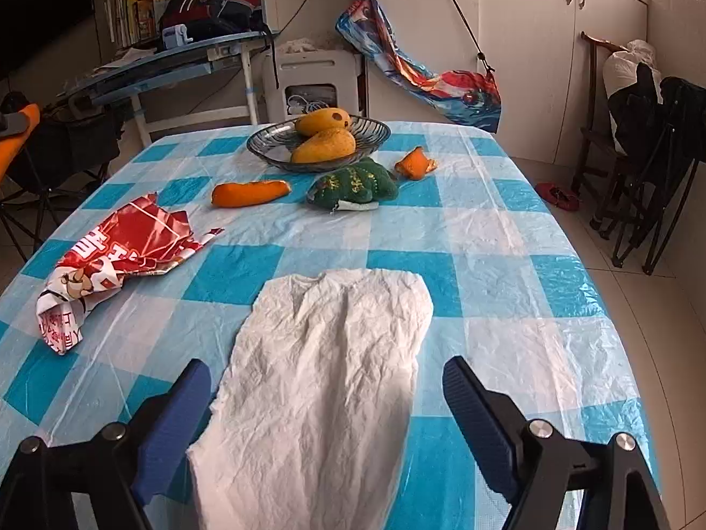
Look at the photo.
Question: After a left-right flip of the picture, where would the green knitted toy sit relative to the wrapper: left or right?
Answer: left

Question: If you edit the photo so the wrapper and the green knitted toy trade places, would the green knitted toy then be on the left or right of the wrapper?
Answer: left

